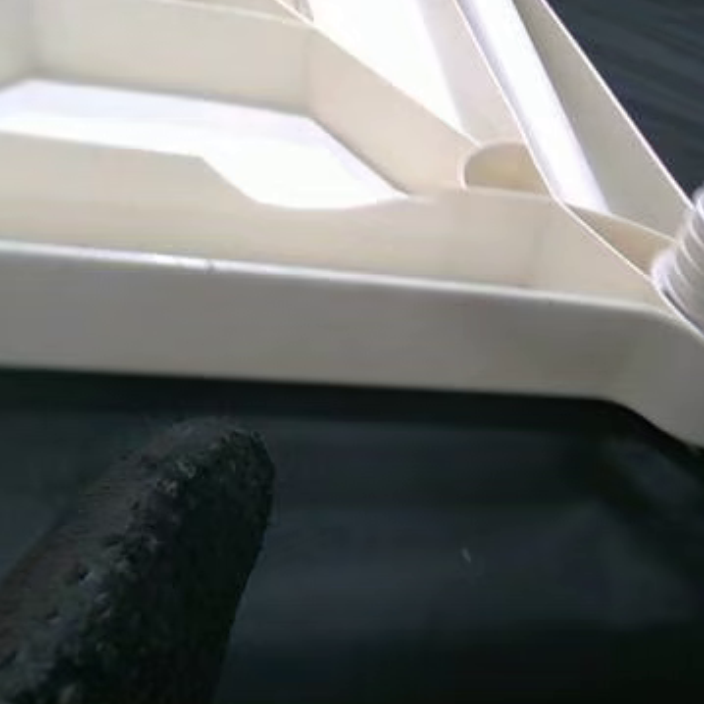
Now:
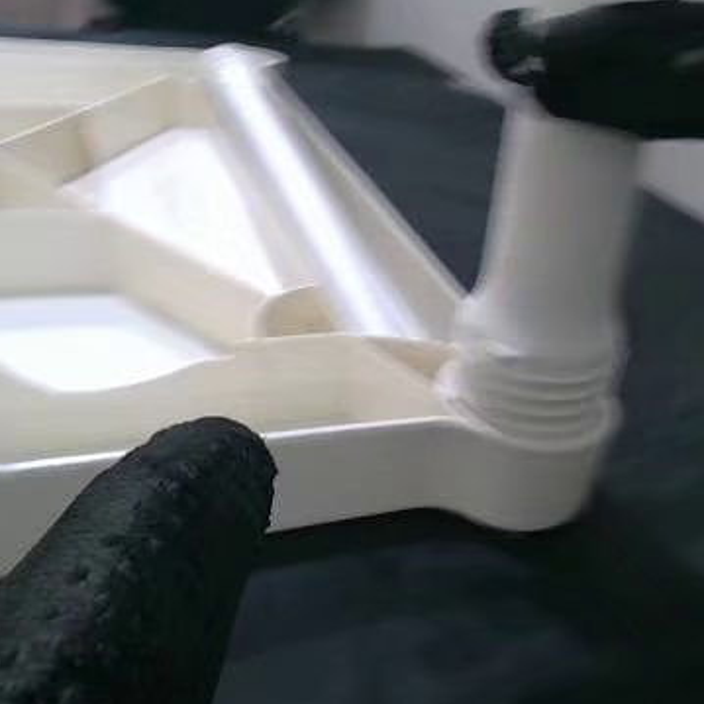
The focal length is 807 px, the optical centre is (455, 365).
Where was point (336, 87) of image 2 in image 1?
out of view
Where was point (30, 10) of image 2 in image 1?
out of view
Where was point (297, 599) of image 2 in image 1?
[464, 466]
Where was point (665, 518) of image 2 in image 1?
out of view
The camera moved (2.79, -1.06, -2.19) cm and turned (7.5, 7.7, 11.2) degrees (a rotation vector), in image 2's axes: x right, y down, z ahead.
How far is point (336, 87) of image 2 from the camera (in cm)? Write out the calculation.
Same point in image 1: out of view, so can't triangulate
Depth by eye ≈ 79.3 cm
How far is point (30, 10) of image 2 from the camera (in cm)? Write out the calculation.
Same point in image 1: out of view, so can't triangulate
Depth by eye ≈ 102.8 cm
